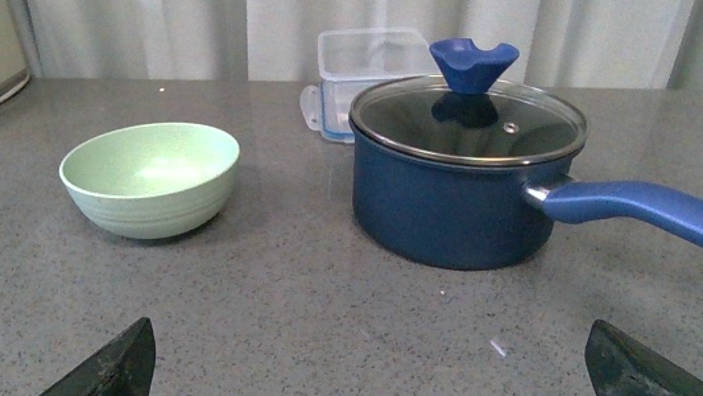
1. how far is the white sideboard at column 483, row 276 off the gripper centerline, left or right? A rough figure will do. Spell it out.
white sideboard not found
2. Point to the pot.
column 462, row 176
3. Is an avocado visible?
nope
